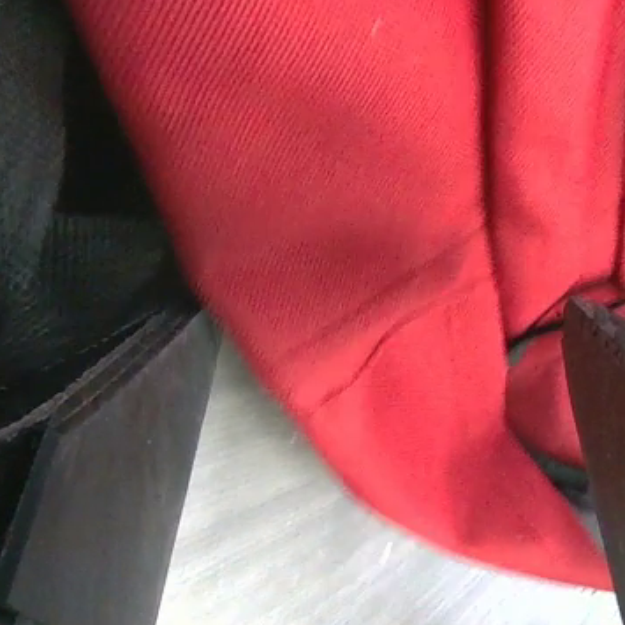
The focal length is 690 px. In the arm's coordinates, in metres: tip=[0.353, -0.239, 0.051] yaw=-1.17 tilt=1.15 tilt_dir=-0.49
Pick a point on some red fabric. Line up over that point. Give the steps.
Red fabric: pixel (432, 57)
Going straight down, the gripper lands at: (371, 310)
Error right in the picture ≈ 0.000 m
Error up in the picture ≈ 0.054 m
Picture right, in the arm's axes = (cos(yaw), sin(yaw)) = (cos(-1.17), sin(-1.17)) = (0.390, -0.921)
Picture up, in the arm's axes = (-sin(yaw), cos(yaw)) = (0.921, 0.390)
Move = error right * picture right + error up * picture up = 0.000 * (0.390, -0.921) + 0.054 * (0.921, 0.390) = (0.050, 0.021) m
Target = tip + move = (0.353, -0.239) + (0.050, 0.021) = (0.403, -0.218) m
Distance to move = sqrt(0.050^2 + 0.021^2) = 0.054 m
Lined up already (within 0.02 m)? 0.054 >= 0.02, so no
